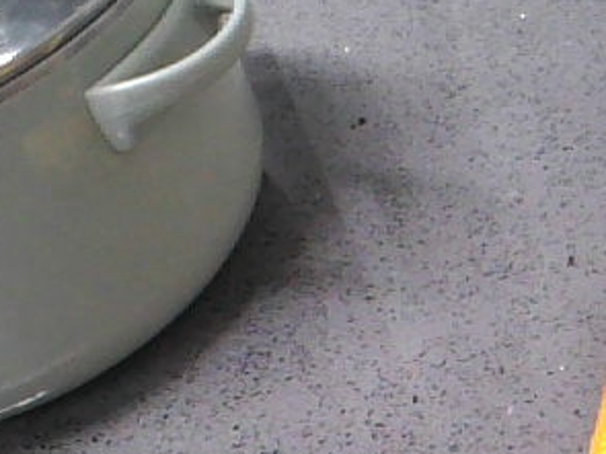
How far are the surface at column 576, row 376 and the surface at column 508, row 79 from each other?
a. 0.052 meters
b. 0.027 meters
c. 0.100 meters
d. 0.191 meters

d. 0.191 meters

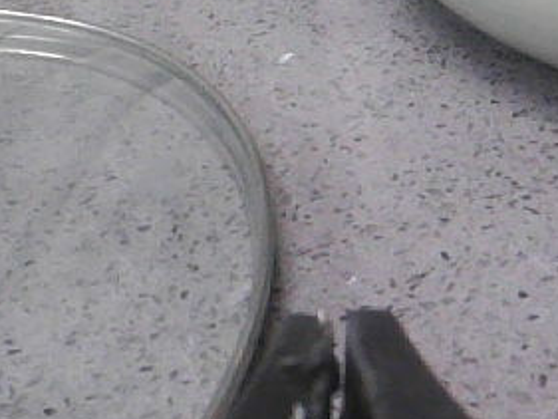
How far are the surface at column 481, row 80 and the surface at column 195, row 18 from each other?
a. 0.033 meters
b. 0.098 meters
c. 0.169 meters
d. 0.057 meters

b. 0.098 meters

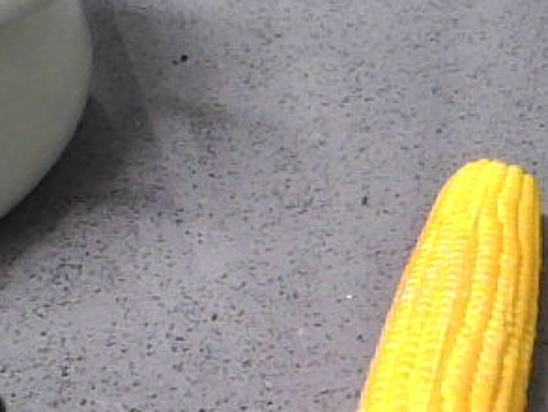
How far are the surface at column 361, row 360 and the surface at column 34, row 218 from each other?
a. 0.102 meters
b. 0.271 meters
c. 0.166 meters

c. 0.166 meters

